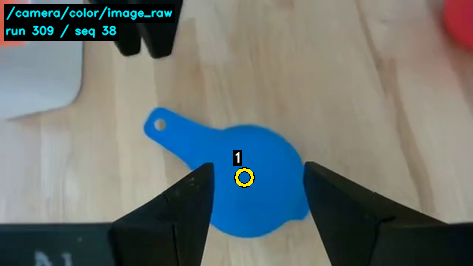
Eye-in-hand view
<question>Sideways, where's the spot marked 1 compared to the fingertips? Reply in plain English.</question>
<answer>0.7 centimeters to the left, roughly.</answer>
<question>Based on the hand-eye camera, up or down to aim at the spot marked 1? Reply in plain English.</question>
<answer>The answer is down.</answer>
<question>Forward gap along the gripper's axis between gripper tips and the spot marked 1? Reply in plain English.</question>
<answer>Looks like 3.2 centimeters.</answer>
